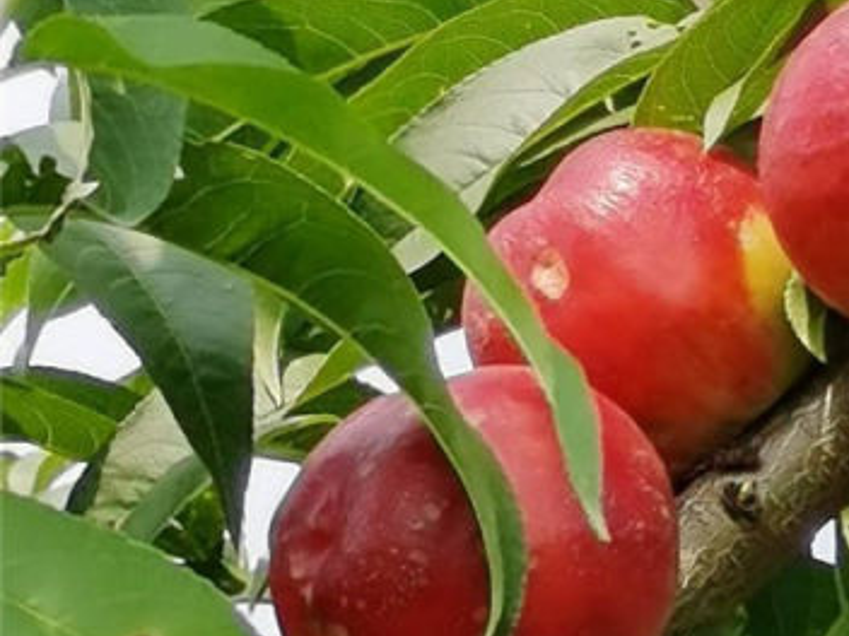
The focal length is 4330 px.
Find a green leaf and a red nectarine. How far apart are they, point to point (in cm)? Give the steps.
Green leaf: at (396, 186), depth ≈ 64.7 cm
Red nectarine: at (430, 574), depth ≈ 74.2 cm
Gap across the image ≈ 6.6 cm
Depth gap = 74.2 - 64.7 = 9.5 cm
Straight-line distance = √(gap across the image² + depth gap²) = √(6.6² + 9.5²) = 11.6 cm
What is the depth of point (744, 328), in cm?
79.3
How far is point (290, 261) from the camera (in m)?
0.726
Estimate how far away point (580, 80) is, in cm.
81.1
